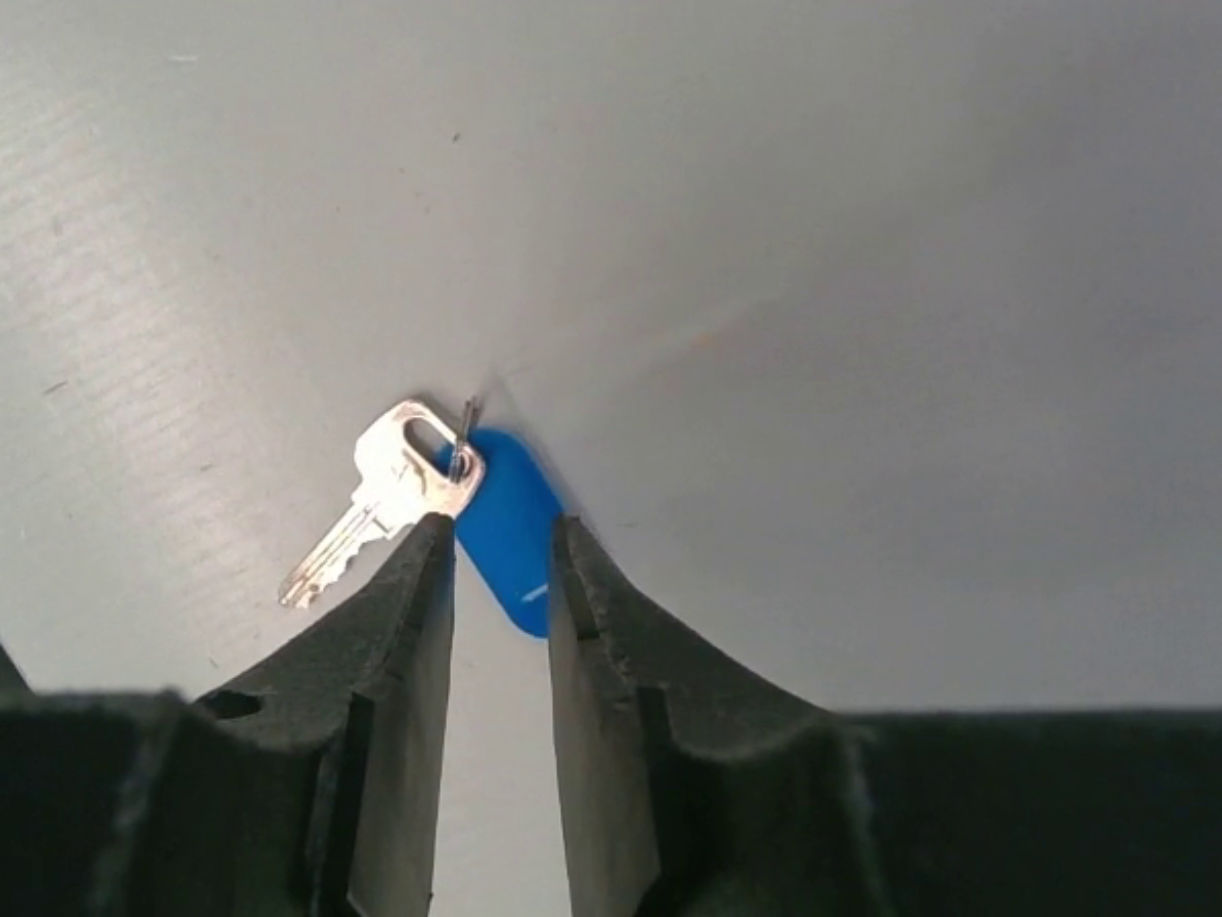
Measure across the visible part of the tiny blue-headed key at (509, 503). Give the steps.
Actual size: about 3.4 cm
Edge pixels: (498, 601), (517, 441)
Size in pixels = sqrt((517 - 498)^2 + (601 - 441)^2) = 161 px
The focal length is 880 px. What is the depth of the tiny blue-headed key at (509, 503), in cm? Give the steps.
Distance from the camera = focal length * actual size / size in pixels = 880 * 3.4 / 161 = 18.6 cm
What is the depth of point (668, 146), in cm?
16.8
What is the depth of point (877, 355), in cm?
17.6
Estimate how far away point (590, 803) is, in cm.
7.8
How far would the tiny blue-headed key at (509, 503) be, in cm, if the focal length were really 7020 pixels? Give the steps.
Distance from the camera = focal length * actual size / size in pixels = 7020 * 3.4 / 161 = 148.2 cm
